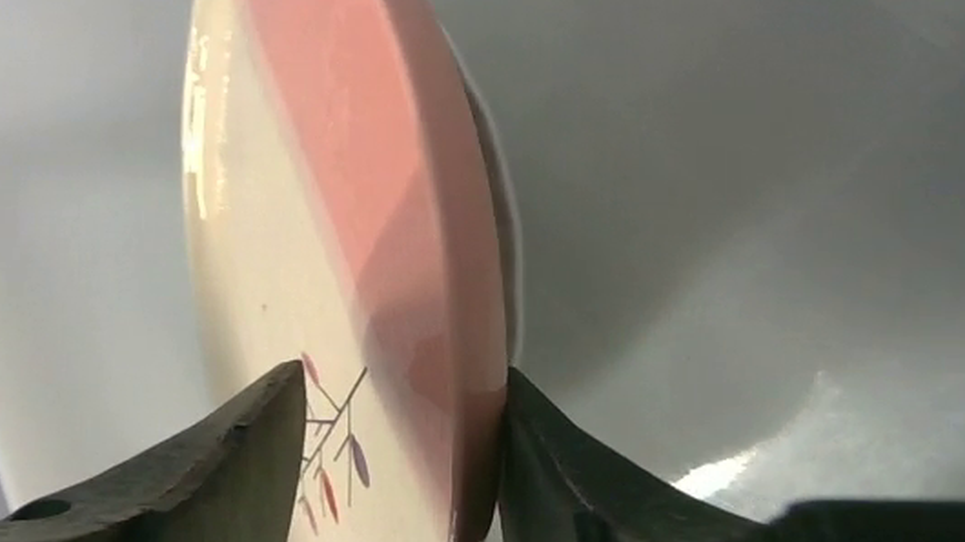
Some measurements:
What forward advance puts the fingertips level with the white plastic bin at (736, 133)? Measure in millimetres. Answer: 53 mm
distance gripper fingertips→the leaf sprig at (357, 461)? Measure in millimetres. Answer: 35 mm
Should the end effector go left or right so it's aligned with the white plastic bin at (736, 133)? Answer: Right
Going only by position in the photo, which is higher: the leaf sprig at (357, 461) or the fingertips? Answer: The fingertips
